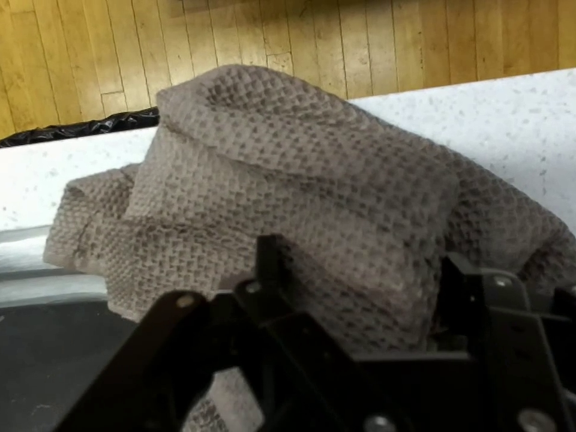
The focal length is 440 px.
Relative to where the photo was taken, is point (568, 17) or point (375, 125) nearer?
point (375, 125)

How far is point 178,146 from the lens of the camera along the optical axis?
168 mm

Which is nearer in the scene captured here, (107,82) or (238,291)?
(238,291)

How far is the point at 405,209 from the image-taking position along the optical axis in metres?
0.138

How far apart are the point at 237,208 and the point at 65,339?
134 millimetres

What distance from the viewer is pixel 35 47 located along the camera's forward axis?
1.032 meters

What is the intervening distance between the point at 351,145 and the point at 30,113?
3.784 ft

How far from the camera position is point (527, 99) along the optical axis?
0.186 metres

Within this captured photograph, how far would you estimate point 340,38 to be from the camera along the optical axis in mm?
974

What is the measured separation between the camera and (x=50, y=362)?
0.227 m

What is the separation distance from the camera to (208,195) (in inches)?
6.30

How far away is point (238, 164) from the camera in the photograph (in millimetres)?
156

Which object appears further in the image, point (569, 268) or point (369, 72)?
point (369, 72)

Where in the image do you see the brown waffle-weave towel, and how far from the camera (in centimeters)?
[243,192], 15.6 centimeters

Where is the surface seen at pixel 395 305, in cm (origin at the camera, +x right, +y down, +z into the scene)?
(3.2, 2.7, 13.4)

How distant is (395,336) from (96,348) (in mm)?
162

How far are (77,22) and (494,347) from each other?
1169mm

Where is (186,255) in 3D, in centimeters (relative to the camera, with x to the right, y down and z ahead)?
(-3.8, 1.5, 16.6)
